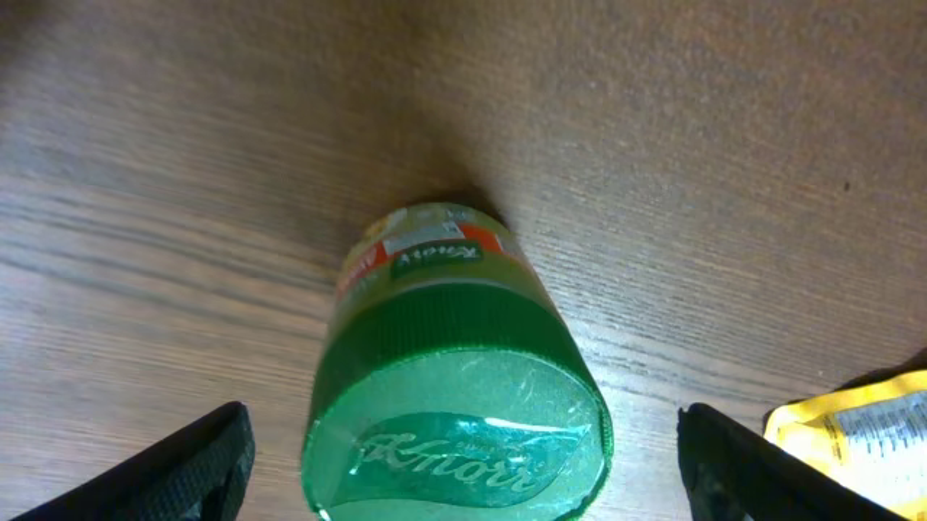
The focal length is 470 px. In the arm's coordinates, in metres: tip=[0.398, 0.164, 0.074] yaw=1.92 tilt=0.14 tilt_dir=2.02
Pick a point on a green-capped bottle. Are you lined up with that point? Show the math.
Green-capped bottle: pixel (458, 431)
Where the gripper would land: (458, 431)
Gap right in the picture ≈ 0.000 m
Gap up in the picture ≈ 0.002 m
Picture right, in the arm's axes = (cos(yaw), sin(yaw)) = (cos(1.92), sin(1.92)) = (-0.342, 0.940)
Picture up, in the arm's axes = (-sin(yaw), cos(yaw)) = (-0.940, -0.342)
Move = gap right * picture right + gap up * picture up = 0.000 * (-0.342, 0.940) + 0.002 * (-0.940, -0.342) = (-0.002, -0.001) m
Target = tip + move = (0.398, 0.164) + (-0.002, -0.001) = (0.396, 0.163) m
Distance to move = sqrt((-0.002)^2 + (-0.001)^2) = 0.002 m
Lined up (within 0.02 m)? 0.002 < 0.02, so yes
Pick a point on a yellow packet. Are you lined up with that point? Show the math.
Yellow packet: pixel (855, 431)
Where the gripper would land: (458, 431)
Gap right in the picture ≈ 0.201 m
Gap up in the picture ≈ -0.096 m
Picture right, in the arm's axes = (cos(yaw), sin(yaw)) = (cos(1.92), sin(1.92)) = (-0.342, 0.940)
Picture up, in the arm's axes = (-sin(yaw), cos(yaw)) = (-0.940, -0.342)
Move = gap right * picture right + gap up * picture up = 0.201 * (-0.342, 0.940) + (-0.096) * (-0.940, -0.342) = (0.021, 0.222) m
Target = tip + move = (0.398, 0.164) + (0.021, 0.222) = (0.419, 0.386) m
Distance to move = sqrt(0.021^2 + 0.222^2) = 0.223 m
Lined up (within 0.02 m)? 0.223 >= 0.02, so no
